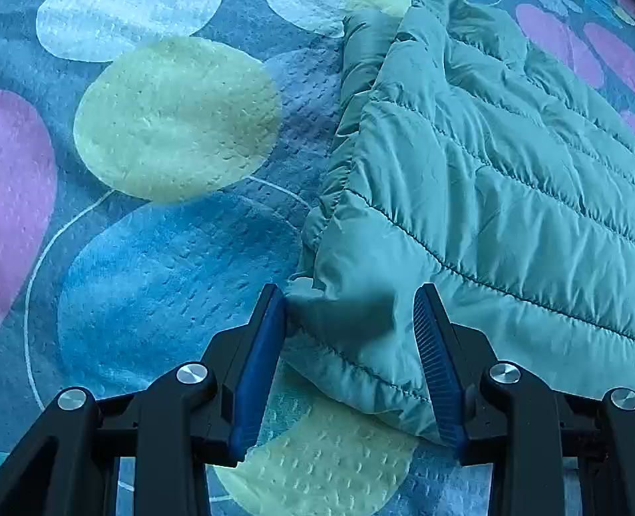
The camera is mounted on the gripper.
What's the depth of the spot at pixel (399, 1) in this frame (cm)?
28.0 centimetres
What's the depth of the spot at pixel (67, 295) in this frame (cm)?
14.0 centimetres
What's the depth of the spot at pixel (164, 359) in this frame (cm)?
14.3 centimetres
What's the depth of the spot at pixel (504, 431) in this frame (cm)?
6.5 centimetres
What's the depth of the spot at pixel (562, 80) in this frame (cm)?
22.4 centimetres
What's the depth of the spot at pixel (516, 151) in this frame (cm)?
17.2 centimetres
